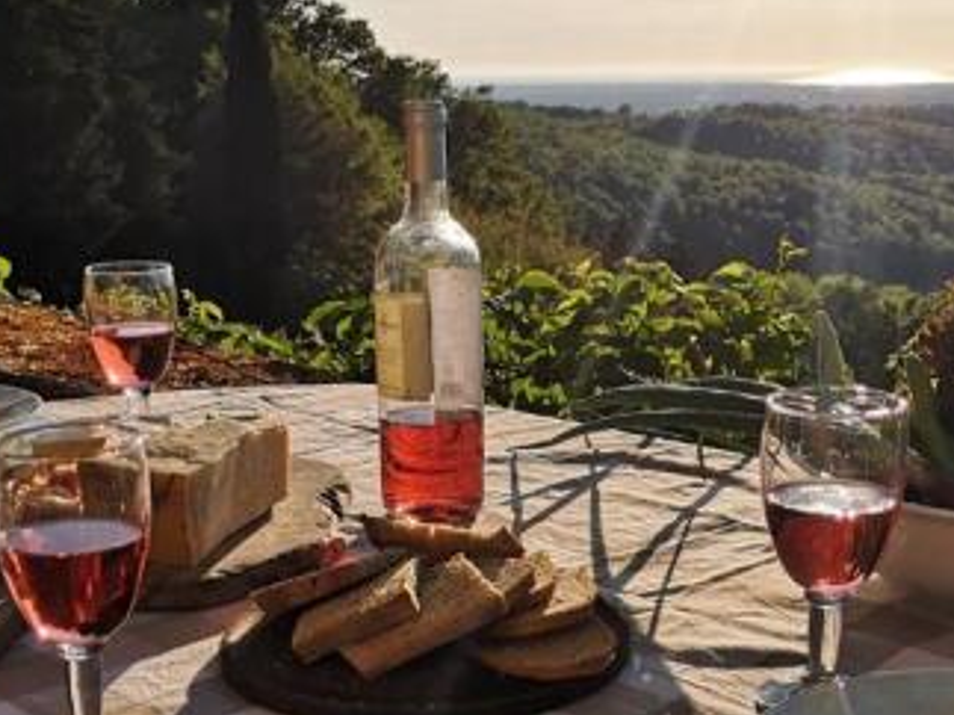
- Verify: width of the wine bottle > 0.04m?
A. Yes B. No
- A.
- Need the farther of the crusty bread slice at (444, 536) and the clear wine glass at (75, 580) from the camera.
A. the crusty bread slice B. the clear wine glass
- A.
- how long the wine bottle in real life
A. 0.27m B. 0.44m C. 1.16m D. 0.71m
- A.
